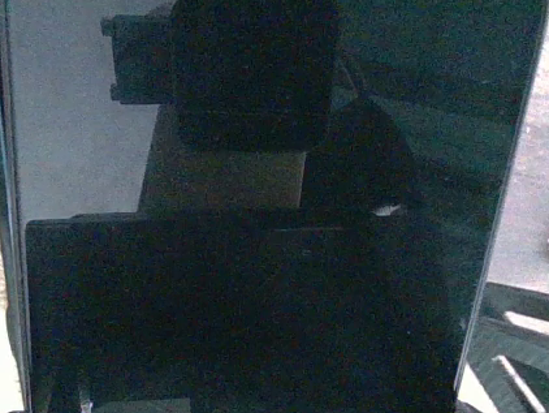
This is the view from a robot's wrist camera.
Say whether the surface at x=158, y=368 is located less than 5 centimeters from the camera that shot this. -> No.
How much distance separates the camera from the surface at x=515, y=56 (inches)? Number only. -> 2.8
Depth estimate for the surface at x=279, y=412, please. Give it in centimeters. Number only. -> 8.0
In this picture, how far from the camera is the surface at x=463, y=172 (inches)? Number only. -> 2.9
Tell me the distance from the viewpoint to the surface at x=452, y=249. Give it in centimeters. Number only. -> 7.7
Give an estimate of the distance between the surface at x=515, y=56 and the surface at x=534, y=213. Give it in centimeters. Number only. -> 24.1
